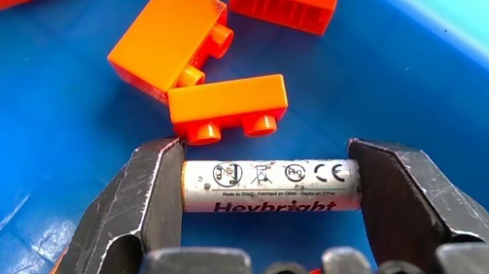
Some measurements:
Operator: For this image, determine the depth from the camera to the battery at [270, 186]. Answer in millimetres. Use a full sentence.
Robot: The distance from the camera to the battery at [270, 186] is 96mm.
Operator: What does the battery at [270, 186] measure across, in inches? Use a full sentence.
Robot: From the image, the width of the battery at [270, 186] is estimated at 0.5in.
